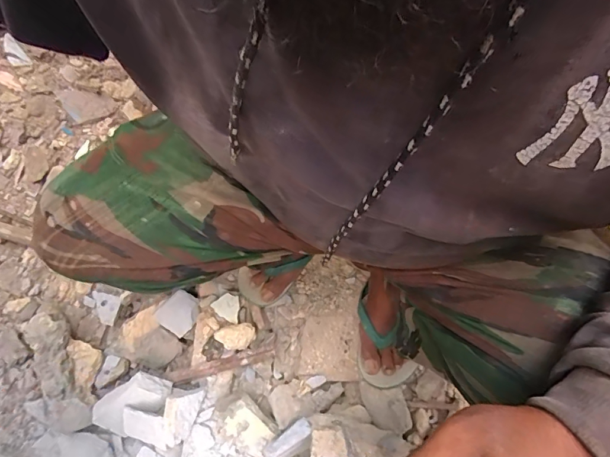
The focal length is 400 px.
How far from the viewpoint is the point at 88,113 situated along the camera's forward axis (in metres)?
0.962

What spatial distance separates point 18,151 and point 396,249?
893 mm

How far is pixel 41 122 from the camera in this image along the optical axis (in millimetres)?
915

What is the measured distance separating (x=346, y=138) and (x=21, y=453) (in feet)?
2.710

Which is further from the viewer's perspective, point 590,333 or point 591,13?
point 590,333

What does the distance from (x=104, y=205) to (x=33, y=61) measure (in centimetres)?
80.5

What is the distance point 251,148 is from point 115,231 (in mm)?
188

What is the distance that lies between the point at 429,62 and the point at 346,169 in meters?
0.108

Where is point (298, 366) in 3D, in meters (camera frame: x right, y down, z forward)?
(-0.011, 0.248, 0.723)

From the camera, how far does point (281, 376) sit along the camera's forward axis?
2.507ft

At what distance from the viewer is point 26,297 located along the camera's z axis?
77.1 cm

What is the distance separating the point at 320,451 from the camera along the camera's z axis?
1.889 ft

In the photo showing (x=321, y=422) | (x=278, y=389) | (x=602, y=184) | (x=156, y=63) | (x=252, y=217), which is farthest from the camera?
(x=278, y=389)

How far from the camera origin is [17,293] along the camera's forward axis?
2.539 feet

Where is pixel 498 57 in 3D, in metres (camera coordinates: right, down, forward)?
(0.086, -0.076, 0.178)

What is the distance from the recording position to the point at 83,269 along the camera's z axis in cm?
41.1

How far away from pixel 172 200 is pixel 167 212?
1.4 centimetres

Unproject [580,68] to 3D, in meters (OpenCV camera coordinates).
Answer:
(0.124, -0.072, 0.181)

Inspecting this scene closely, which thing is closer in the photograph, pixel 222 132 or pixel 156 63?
pixel 156 63

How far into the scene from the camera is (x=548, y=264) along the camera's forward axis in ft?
1.205

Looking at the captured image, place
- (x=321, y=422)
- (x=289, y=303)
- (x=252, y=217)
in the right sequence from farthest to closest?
(x=289, y=303), (x=321, y=422), (x=252, y=217)

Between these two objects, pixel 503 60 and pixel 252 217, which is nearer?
pixel 503 60

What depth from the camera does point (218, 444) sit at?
681 millimetres
